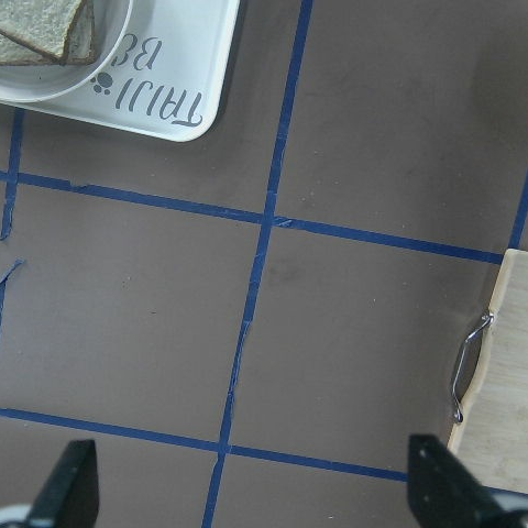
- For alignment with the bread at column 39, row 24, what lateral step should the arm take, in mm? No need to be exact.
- left 156 mm
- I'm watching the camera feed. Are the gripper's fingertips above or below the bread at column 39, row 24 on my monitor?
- below
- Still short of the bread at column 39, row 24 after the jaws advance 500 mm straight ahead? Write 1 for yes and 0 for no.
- 0
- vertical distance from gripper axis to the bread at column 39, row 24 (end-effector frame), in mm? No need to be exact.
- up 232 mm
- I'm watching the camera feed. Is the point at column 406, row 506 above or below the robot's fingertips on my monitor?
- below
